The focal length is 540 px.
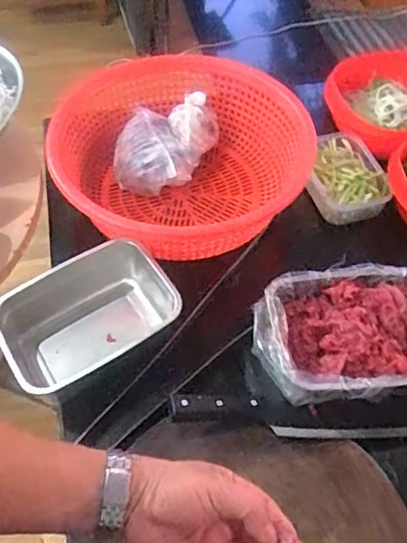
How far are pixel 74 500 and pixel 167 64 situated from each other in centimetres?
66.9

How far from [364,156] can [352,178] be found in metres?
0.05

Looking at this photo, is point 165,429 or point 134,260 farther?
point 134,260

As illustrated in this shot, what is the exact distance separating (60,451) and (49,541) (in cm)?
86.4

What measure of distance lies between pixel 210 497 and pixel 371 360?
28.9cm

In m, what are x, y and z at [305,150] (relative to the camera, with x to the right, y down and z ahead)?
(0.141, -0.168, 0.737)

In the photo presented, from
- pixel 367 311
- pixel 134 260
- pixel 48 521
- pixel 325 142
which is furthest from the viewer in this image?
pixel 325 142

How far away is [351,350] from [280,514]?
0.766ft

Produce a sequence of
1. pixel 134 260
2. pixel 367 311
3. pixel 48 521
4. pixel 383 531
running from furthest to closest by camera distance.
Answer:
pixel 134 260, pixel 367 311, pixel 383 531, pixel 48 521

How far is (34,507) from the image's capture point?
1.345 ft

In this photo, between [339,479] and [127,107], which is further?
[127,107]

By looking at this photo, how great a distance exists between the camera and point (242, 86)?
0.85 metres

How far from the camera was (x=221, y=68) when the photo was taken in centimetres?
88.0

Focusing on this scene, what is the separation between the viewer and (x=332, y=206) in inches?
32.18

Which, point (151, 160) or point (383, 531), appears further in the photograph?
point (151, 160)

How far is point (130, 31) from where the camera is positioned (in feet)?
6.84

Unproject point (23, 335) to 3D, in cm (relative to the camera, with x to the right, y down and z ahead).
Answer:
(-23.9, 8.3, 71.2)

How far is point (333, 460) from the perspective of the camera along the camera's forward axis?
1.993ft

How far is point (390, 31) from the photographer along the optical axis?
85.72 inches

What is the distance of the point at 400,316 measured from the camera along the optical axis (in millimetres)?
678

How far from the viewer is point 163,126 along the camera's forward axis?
86.2cm

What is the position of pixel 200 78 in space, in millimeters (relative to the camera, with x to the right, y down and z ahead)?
(-5, -332, 892)

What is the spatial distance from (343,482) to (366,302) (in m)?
0.21
